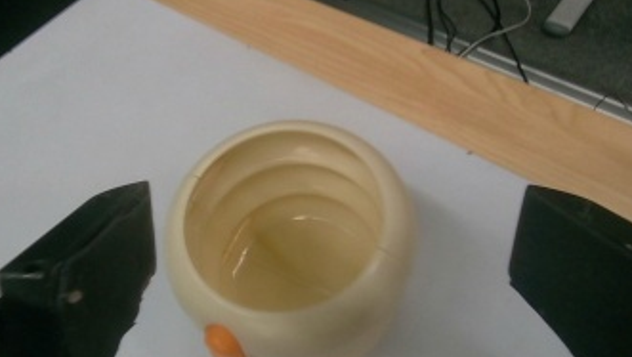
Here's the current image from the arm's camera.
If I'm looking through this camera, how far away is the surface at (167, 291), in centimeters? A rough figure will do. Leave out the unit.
25
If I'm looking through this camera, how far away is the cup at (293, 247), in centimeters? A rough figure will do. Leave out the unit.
25
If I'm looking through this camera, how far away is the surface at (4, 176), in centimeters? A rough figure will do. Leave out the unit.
30
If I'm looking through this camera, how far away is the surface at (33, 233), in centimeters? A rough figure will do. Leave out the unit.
27
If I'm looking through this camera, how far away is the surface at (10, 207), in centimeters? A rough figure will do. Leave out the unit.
28
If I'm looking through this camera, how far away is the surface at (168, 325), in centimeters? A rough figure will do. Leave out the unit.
24
